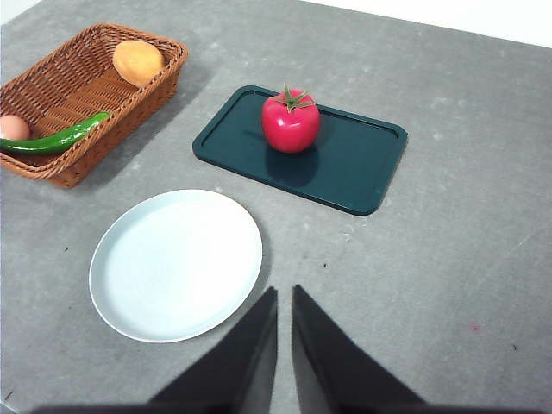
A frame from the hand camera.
(1) From the camera's point of view, which is nearer: the plate @ 176,264 or the tray @ 346,160?
Solution: The plate.
(2) Hey, how wide's the tomato @ 291,122? (in cm)
Solution: 7.5 centimeters.
(3) Work out how far the plate @ 176,264 is from the tray @ 346,160. (in cm)
Solution: 24.9 centimeters.
